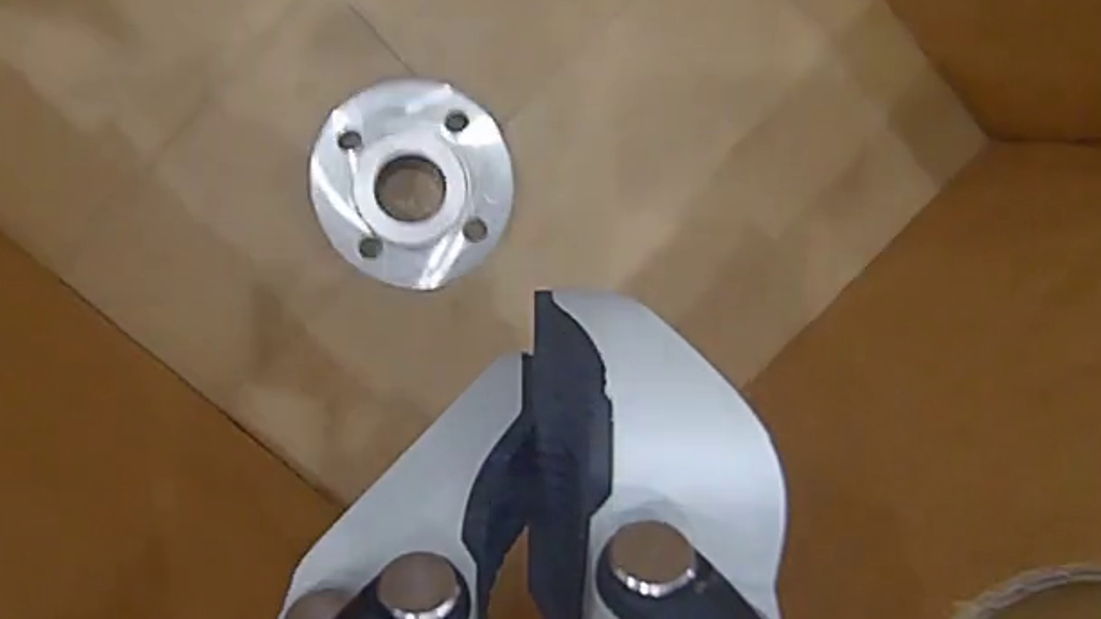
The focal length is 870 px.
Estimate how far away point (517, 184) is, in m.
0.249
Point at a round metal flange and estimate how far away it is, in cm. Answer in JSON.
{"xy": [412, 171], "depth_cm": 24.3}
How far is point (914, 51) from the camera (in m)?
0.250
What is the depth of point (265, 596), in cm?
20.4
